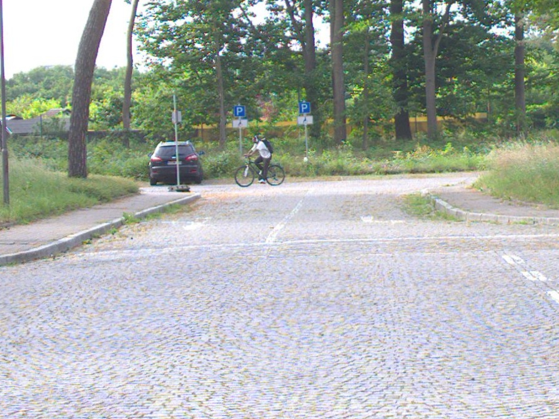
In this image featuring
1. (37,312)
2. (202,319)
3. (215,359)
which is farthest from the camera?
(37,312)

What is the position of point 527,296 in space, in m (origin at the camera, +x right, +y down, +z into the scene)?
(2.17, 0.76, 18.70)

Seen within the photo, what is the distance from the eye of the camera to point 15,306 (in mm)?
19472

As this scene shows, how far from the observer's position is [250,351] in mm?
14623

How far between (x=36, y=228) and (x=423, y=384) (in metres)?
23.5

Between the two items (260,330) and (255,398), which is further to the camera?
(260,330)

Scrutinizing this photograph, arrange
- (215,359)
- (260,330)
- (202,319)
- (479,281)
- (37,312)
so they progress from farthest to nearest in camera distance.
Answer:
(479,281) > (37,312) > (202,319) > (260,330) > (215,359)

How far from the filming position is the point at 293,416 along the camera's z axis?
37.4 ft

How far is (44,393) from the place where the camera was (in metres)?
12.6

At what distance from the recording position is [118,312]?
18.3 metres

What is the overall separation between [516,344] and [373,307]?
11.2ft

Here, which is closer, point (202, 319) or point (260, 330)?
point (260, 330)

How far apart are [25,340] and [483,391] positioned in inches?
201

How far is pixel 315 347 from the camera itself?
1488 cm

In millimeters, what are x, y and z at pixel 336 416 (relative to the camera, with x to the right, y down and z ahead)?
(298, 1083, 11275)

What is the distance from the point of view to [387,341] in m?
15.2

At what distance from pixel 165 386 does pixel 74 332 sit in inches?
154

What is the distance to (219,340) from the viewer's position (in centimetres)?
1548

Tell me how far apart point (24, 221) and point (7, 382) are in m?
23.5

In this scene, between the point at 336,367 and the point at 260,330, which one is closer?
the point at 336,367

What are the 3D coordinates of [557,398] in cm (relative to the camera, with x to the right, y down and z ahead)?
(152, 103, 1171)

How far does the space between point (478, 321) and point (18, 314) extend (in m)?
4.23

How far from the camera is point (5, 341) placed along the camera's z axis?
53.1ft
